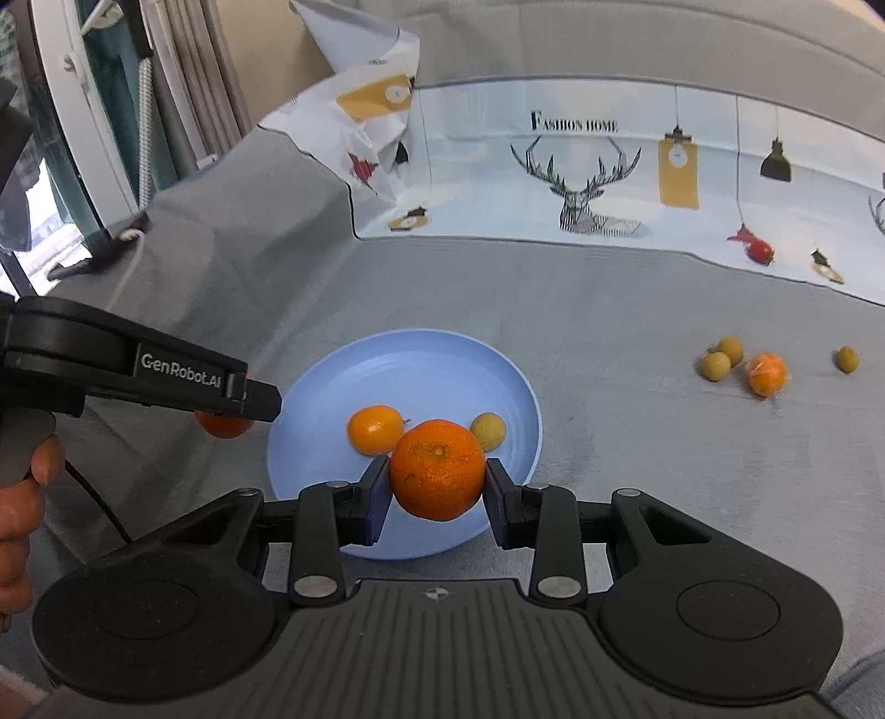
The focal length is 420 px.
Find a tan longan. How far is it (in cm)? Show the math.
Position in the image: (488, 432)
Edge pixels: (479, 414), (499, 446)
Apparent size = √((499 − 479)² + (446 − 414)²) = 38 px
Real size ≈ 2.6 cm
Distance from the camera = focal length × real size / apparent size = 420 × 2.6 / 38 = 28.7 cm
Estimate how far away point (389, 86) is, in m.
0.476
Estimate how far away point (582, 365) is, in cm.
32.5
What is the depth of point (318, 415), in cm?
31.0
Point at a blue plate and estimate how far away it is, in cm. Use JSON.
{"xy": [421, 360], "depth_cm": 33.6}
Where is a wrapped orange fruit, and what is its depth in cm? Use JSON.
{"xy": [766, 374], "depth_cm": 25.7}
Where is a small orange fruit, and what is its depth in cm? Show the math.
Position in the image: (375, 429)
Edge pixels: (348, 437), (404, 423)
Apparent size = √((404 − 348)² + (437 − 423)²) = 58 px
Real size ≈ 4.0 cm
Distance from the camera = focal length × real size / apparent size = 420 × 4.0 / 58 = 29.0 cm
